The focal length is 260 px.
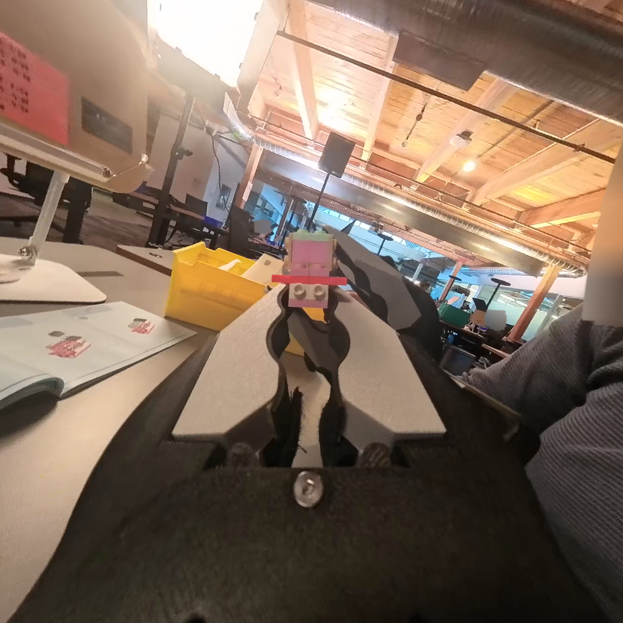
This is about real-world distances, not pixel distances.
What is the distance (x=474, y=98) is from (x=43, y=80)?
4332 mm

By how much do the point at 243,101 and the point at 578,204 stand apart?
5836 millimetres

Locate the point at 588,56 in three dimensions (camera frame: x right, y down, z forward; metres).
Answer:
(1.787, -1.649, 1.689)

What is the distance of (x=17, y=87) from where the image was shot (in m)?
0.278

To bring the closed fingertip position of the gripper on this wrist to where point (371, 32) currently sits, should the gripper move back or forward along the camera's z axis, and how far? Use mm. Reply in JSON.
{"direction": "forward", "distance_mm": 2821}

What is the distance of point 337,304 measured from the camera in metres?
0.113

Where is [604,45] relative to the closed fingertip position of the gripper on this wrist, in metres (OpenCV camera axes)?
(1.832, -1.647, 1.482)

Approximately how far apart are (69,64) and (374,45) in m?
4.152

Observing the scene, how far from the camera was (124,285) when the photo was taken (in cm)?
45.9

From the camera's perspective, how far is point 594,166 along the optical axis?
3549 millimetres

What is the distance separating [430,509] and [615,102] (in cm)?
317.4

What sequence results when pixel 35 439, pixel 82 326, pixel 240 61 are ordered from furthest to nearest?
pixel 240 61
pixel 82 326
pixel 35 439

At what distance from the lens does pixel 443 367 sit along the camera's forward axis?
12.338 feet

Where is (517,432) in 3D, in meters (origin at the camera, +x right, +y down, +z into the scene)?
(0.120, 0.070, 0.152)

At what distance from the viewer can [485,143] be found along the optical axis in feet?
13.197

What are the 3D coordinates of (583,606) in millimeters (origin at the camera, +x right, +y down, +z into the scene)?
(42, 46, 41)

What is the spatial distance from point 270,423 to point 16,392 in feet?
0.639

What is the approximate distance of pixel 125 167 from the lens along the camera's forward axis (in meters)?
0.398

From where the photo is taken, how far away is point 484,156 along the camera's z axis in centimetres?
430.3

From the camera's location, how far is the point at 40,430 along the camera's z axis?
168mm

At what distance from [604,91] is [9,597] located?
319.0cm

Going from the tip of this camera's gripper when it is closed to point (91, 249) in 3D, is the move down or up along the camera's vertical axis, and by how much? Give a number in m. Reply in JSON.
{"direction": "up", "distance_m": 0.125}

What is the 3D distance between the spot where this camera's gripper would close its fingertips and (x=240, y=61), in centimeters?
86.0

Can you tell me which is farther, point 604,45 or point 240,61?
point 604,45

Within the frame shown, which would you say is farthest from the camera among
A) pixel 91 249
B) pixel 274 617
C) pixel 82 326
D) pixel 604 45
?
pixel 604 45

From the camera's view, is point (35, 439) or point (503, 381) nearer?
point (35, 439)

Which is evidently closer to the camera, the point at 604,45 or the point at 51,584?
the point at 51,584
